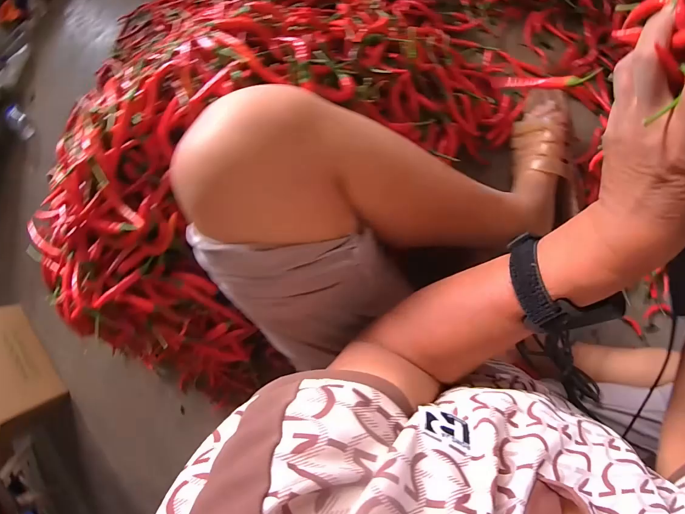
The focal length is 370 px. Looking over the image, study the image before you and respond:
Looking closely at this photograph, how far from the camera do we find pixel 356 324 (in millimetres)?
331

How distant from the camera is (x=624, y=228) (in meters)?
0.166

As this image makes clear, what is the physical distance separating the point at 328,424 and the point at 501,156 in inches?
18.47

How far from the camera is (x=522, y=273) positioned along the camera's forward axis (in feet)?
0.715

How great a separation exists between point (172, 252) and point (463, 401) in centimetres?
32.0

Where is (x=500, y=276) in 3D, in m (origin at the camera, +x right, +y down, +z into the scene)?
(0.104, 0.014, 0.233)

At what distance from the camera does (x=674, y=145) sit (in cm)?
12.3

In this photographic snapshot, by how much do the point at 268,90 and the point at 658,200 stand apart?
0.863 ft

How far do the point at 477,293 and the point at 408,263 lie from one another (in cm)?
18.4

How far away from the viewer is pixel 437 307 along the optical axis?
261 mm

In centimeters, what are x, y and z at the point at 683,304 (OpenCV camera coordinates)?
(29.0, 5.0, 22.2)

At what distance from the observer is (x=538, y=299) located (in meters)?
0.207

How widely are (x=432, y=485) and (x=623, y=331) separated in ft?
1.809

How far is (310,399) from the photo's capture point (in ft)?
0.607

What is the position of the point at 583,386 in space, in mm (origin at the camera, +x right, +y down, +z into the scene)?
(303, 179, 392)

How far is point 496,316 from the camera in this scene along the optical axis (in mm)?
233

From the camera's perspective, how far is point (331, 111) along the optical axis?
26.8 cm
